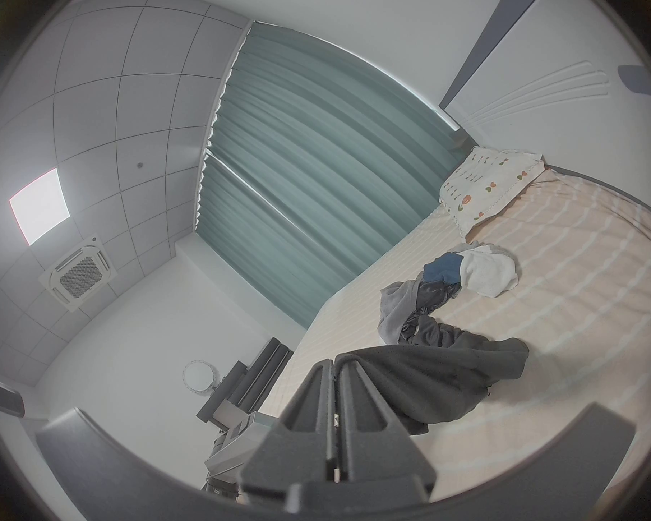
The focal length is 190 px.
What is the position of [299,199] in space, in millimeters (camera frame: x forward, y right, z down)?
(1915, -273, -647)

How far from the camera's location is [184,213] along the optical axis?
8.345ft

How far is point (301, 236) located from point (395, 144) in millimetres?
1366

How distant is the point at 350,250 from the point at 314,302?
109.9 centimetres

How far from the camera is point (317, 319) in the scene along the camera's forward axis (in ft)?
5.868

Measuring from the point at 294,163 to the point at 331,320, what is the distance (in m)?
1.505

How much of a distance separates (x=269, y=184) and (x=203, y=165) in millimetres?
1216

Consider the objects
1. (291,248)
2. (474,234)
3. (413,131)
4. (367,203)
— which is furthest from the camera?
(291,248)

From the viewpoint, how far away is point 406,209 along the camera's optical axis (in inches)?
60.90

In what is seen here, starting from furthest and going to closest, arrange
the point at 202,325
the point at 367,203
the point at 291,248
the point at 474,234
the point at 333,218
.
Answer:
1. the point at 202,325
2. the point at 291,248
3. the point at 333,218
4. the point at 367,203
5. the point at 474,234

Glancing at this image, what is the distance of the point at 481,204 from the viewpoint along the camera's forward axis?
0.547m

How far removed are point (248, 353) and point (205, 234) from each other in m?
2.189

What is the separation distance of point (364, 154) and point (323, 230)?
34.24 inches

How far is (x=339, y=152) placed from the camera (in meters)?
1.510

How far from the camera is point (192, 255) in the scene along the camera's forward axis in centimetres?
284.0

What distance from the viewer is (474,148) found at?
84.6 cm

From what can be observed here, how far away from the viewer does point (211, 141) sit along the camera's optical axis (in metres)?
1.929

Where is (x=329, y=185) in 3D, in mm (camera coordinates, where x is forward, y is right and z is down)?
(1712, 37, -719)

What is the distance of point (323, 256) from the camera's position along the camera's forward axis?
2.190 metres

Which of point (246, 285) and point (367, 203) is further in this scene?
point (246, 285)

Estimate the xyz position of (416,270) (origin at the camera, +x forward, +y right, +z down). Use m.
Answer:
(0.839, 0.439, 0.045)

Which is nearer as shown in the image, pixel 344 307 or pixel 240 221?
pixel 344 307

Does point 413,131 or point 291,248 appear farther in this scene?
point 291,248
